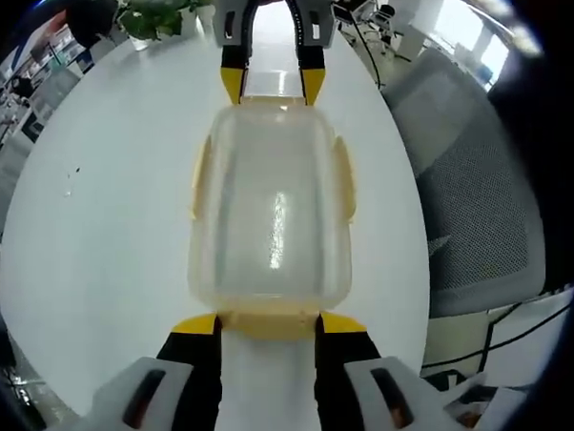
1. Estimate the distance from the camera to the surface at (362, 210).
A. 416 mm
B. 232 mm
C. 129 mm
B.
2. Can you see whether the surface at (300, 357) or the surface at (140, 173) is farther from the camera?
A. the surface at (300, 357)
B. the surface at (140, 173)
B.
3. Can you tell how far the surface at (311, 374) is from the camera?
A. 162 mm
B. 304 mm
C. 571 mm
A.
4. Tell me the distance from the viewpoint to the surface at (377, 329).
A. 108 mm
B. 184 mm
B.
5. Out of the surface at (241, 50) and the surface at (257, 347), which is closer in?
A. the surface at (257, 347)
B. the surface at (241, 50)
B.
